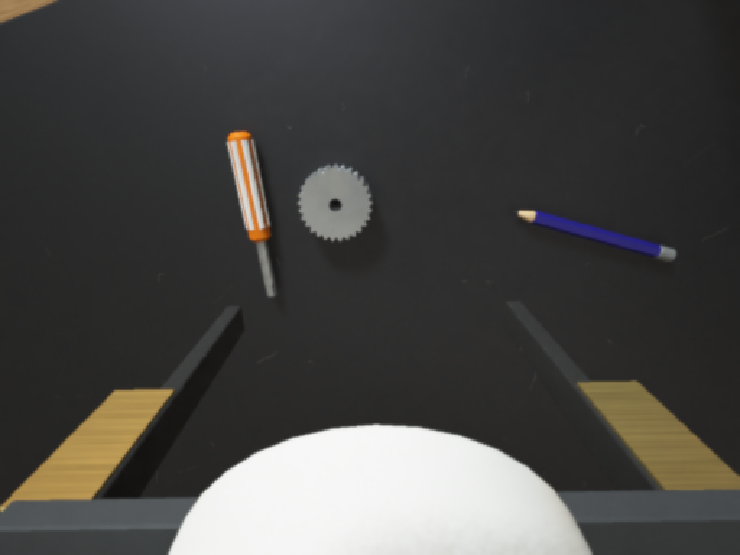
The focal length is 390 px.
the pencil near (597, 234) distance from viewpoint = 0.277 m
the screwdriver near (252, 200) camera depth = 0.259 m
line length the screwdriver near (252, 200) to the surface at (545, 473) = 0.355 m
farther one between the surface at (75, 393) and the surface at (363, 67) = the surface at (75, 393)
the surface at (633, 205) camera distance = 0.279 m
